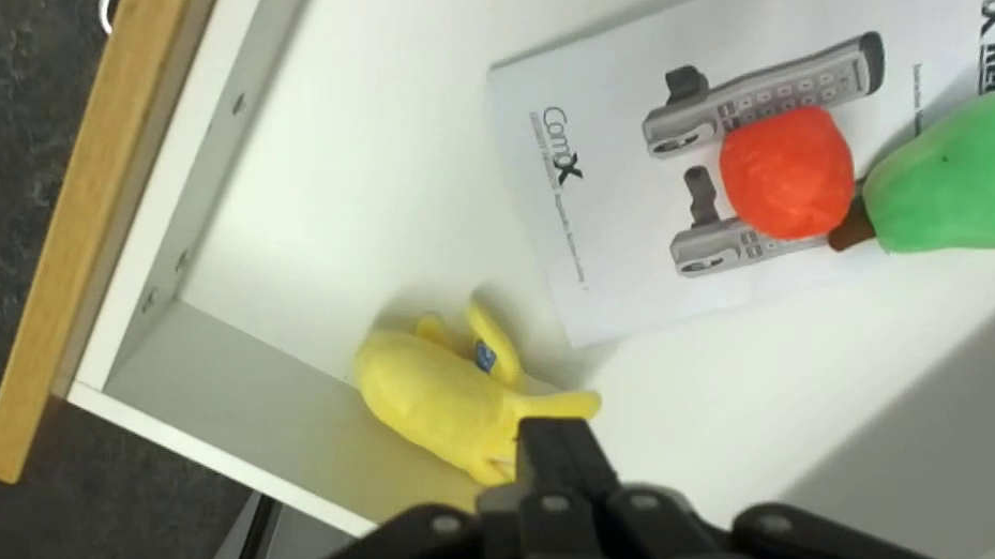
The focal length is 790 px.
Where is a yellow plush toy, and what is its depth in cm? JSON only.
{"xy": [434, 393], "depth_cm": 38.9}
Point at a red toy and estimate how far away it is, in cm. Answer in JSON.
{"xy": [786, 172], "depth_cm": 32.0}
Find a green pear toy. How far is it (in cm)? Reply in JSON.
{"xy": [979, 176], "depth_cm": 29.5}
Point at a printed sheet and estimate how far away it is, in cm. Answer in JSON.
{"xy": [572, 238], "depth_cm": 38.2}
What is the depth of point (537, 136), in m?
0.358
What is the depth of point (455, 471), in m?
0.426
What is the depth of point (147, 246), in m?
0.317
